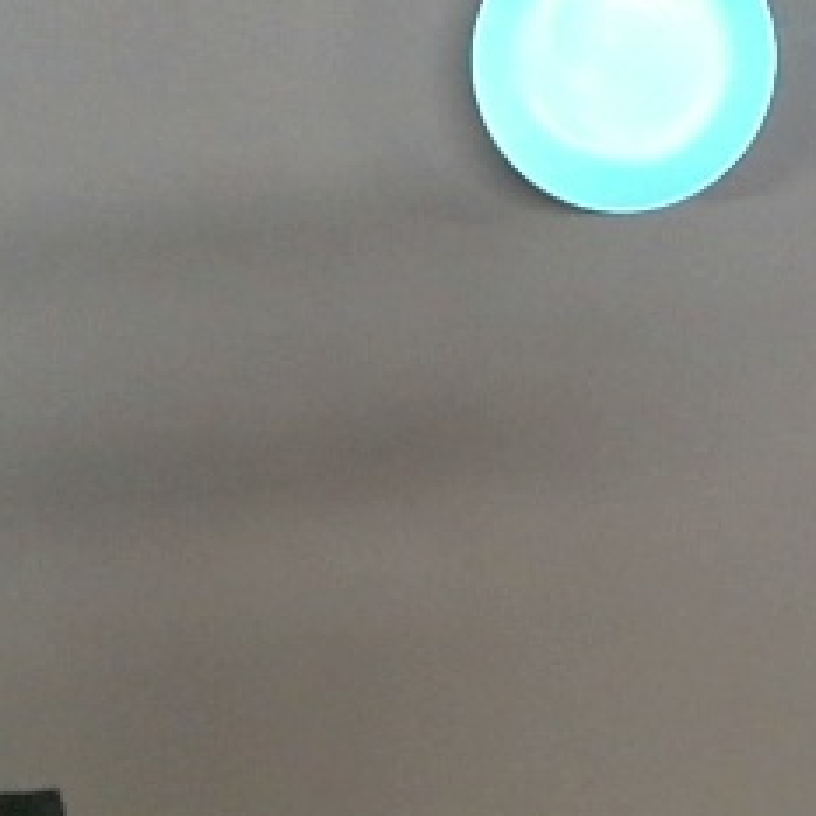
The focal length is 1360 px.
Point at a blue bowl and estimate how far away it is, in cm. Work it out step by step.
Position in the image: (625, 36)
Opposite edges: (474, 59), (775, 59)
Span in pixels = 775 - 474 = 301 px
Physical span ≈ 12.2 cm
Distance from the camera = focal length · physical span / span in pixels = 1360 · 12.2 / 301 = 55.1 cm
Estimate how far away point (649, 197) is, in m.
0.553
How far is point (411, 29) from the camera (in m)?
0.572
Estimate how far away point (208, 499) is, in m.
0.626
